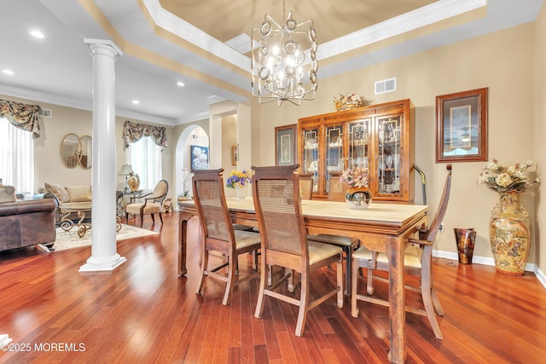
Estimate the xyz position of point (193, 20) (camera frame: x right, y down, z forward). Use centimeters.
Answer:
(-100, -202, 327)

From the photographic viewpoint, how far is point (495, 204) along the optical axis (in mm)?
3023

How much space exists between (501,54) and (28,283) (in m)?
5.58

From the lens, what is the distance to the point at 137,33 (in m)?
3.04

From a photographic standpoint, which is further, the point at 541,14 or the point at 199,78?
the point at 199,78

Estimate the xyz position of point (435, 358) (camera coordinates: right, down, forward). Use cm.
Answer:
(91, 99, 146)

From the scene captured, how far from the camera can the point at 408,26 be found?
126 inches

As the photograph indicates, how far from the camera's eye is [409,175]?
3.25m

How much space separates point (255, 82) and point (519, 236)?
4.15 metres

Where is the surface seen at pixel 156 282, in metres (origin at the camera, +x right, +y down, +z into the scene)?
(-1.16, 1.00, 2.60)

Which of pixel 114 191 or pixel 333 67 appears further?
pixel 333 67

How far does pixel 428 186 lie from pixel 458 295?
1550 mm

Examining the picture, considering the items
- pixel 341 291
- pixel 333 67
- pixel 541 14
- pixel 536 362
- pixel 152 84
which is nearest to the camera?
pixel 536 362

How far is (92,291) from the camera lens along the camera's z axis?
2371 millimetres

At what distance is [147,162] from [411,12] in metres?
7.39

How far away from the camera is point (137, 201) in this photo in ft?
25.0

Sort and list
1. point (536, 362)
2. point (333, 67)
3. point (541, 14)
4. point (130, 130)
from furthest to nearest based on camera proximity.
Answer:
point (130, 130) → point (333, 67) → point (541, 14) → point (536, 362)

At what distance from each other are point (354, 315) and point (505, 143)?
2682 millimetres

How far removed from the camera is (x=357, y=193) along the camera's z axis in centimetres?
204

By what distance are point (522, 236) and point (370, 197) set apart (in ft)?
6.31

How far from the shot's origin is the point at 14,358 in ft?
4.93

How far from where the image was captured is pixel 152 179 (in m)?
7.97

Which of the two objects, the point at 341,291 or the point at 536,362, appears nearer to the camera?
the point at 536,362
